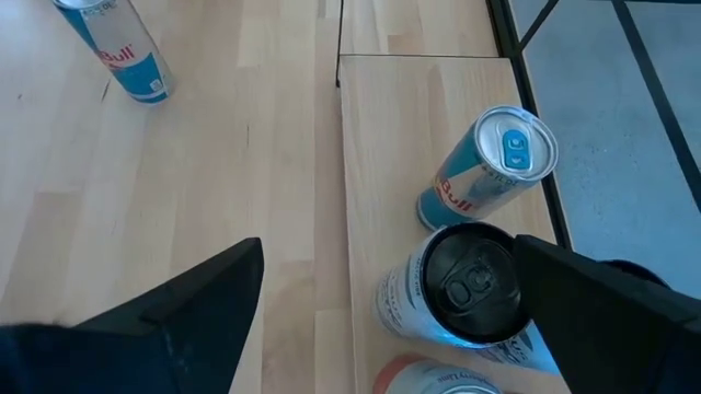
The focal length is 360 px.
Prompt: How far is the white can at column 466, row 289 from the end of the gripper fingers? [cm]
Response: 6.8 centimetres.

